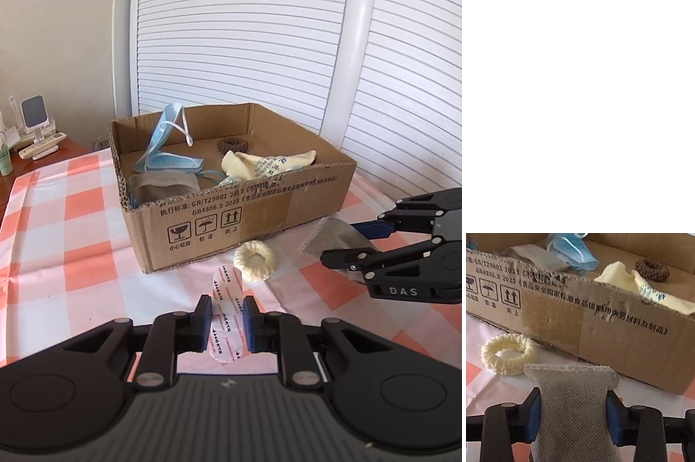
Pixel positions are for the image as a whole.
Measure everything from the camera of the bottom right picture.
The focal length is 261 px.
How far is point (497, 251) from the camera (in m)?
0.298
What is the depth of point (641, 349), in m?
0.189
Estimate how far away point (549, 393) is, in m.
0.131
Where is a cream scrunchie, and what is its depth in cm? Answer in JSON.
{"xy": [508, 356], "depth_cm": 21.8}
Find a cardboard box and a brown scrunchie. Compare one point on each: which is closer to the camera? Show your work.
Cardboard box: at (583, 312), depth ~ 19.1 cm
Brown scrunchie: at (652, 269), depth ~ 31.6 cm
Depths: 19.1 < 31.6
Answer: cardboard box
